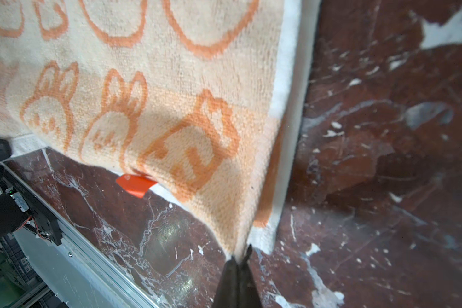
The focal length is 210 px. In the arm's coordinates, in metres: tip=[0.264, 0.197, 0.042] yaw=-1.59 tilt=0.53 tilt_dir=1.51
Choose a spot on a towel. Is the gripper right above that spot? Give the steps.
Towel: at (137, 55)
Spot straight below the gripper: (260, 221)
Offset right in the picture ≈ -0.073 m
Offset up in the picture ≈ 0.079 m
Picture right, in the arm's axes = (cos(yaw), sin(yaw)) = (cos(-1.59), sin(-1.59)) = (-0.019, -1.000)
Picture up, in the arm's axes = (-sin(yaw), cos(yaw)) = (1.000, -0.019)
Move = offset right × picture right + offset up × picture up = -0.073 × (-0.019, -1.000) + 0.079 × (1.000, -0.019) = (0.080, 0.071) m
Target = tip + move = (0.264, 0.197) + (0.080, 0.071) = (0.344, 0.268) m
Distance to move = √(0.080² + 0.071²) = 0.107 m
Lined up (within 0.02 m)? 0.107 ≥ 0.02, so no
